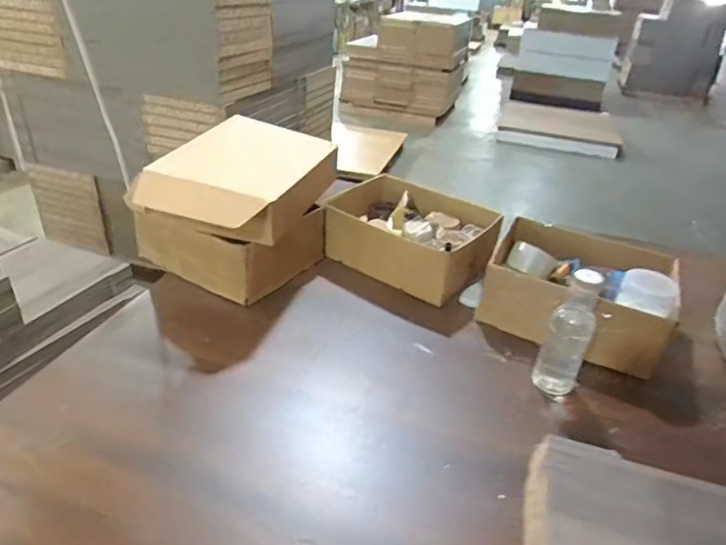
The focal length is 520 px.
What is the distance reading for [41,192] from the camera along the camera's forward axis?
2235mm

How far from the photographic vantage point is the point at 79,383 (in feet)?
2.466

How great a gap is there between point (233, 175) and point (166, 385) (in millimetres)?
407

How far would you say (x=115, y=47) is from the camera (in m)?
1.786

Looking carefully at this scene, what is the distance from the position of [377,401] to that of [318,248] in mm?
406

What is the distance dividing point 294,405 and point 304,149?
20.84 inches

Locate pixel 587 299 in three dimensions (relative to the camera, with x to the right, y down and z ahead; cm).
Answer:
(32.2, 3.8, 75.0)

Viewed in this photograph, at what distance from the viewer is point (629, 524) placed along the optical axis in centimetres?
50.0

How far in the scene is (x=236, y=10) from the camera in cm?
171.7

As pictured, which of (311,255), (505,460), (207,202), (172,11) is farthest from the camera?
(172,11)

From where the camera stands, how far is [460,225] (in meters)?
1.150

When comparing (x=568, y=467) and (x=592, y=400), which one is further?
(x=592, y=400)

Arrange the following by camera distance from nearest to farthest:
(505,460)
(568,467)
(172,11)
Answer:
(568,467) → (505,460) → (172,11)

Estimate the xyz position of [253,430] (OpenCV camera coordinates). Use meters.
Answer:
(-0.151, 0.217, 0.719)

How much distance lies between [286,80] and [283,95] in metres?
0.131

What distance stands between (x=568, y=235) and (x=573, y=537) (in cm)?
70.4

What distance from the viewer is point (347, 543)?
23.51 inches

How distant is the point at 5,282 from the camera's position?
48.42 inches

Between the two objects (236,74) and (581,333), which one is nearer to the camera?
(581,333)

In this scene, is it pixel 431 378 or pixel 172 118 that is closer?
pixel 431 378

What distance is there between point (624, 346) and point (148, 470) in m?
0.733

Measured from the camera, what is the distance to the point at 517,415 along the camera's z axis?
78.7 centimetres

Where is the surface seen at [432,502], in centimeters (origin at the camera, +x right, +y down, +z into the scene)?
(8.7, 28.7, 65.2)
